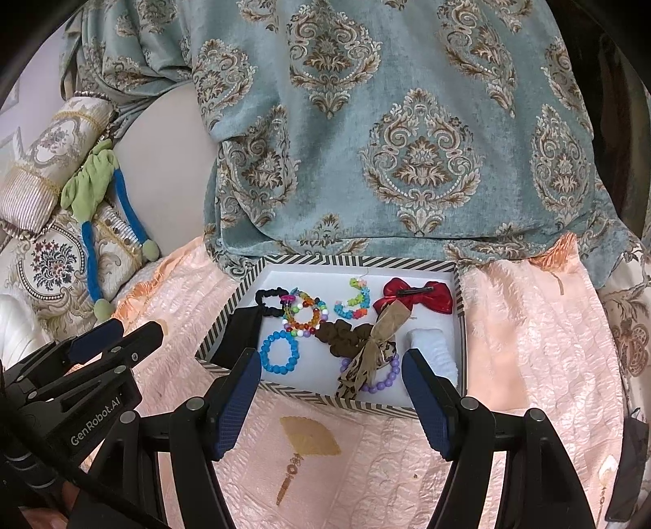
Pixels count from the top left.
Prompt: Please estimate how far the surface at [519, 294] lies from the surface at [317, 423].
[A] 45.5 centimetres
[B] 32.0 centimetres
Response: [B]

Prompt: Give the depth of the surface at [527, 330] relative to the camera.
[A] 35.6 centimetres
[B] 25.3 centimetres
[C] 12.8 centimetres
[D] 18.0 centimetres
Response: [B]

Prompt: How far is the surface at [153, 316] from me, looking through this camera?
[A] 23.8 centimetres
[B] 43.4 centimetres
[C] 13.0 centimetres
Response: [B]

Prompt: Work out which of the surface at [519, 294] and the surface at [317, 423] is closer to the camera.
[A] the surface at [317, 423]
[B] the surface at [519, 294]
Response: [A]

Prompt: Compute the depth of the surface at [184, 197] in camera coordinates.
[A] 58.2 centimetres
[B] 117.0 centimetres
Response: [A]

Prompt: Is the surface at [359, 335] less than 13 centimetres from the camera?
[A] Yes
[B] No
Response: [B]

